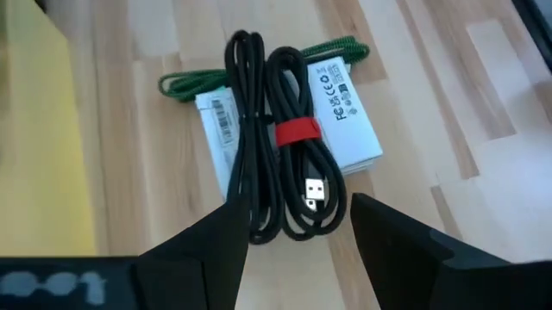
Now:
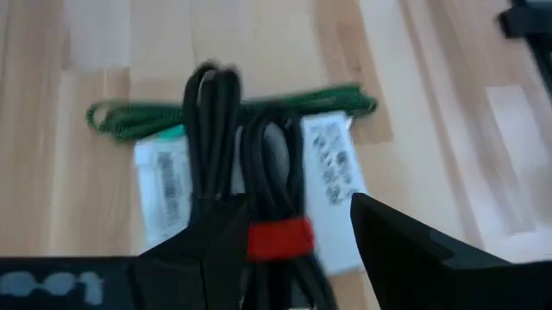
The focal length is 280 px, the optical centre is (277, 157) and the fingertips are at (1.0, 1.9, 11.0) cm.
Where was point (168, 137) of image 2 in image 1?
[216, 91]
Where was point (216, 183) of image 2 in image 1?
[255, 107]
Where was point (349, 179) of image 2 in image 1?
[350, 102]
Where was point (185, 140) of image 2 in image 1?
[229, 91]
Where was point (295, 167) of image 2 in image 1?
[303, 86]
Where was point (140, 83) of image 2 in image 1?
[188, 61]
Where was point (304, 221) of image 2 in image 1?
[313, 120]
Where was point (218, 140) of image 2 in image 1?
[252, 80]
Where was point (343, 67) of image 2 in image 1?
[341, 27]
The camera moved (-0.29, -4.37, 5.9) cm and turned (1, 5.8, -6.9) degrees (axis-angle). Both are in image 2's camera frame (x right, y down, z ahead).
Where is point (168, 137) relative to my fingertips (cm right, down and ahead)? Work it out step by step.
Match in image 1: (216, 91)
Lens distortion: small
Corrected for the turn = (216, 91) rotated by (-1, -5.8, 6.9) degrees = (194, 86)
Parallax in y = 86 - 137 = -51 px
Pixels from centre = 86 - 157 = -71 px
Depth = (focal length · move down - pixels from centre · move ahead) / parallax = (280 · (-4.37) - (-71) · 5.9) / (-51) = (-1223.6 - (-418.9)) / (-51) = -804.7 / (-51) = 15.8 cm
Right of the camera = (x - centre x) · depth / focal length = (168 - 277) · 15.8 / 280 = -6.2 cm
Down from the camera = (y - centre y) · depth / focal length = (137 - 157) · 15.8 / 280 = -1.1 cm
Offset = (right, down, depth) - fingertips = (-6.2, -1.1, 15.8) - (1.0, 1.9, 11.0) = (-7.2, -3.0, 4.8) cm
Would the fingertips close on that exact spot? no
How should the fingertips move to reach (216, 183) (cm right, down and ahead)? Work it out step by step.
Match in image 1: (255, 107)
Lens distortion: small
Corrected for the turn = (255, 107) rotated by (-1, -5.8, 6.9) degrees = (232, 107)
Parallax in y = 107 - 183 = -76 px
Pixels from centre = 107 - 157 = -50 px
Depth = (focal length · move down - pixels from centre · move ahead) / parallax = (280 · (-4.37) - (-50) · 5.9) / (-76) = (-1223.6 - (-295)) / (-76) = -928.6 / (-76) = 12.2 cm
Right of the camera = (x - centre x) · depth / focal length = (216 - 277) · 12.2 / 280 = -2.7 cm
Down from the camera = (y - centre y) · depth / focal length = (183 - 157) · 12.2 / 280 = 1.1 cm
Offset = (right, down, depth) - fingertips = (-2.7, 1.1, 12.2) - (1.0, 1.9, 11.0) = (-3.7, -0.8, 1.2) cm
Would the fingertips close on that exact spot? maybe
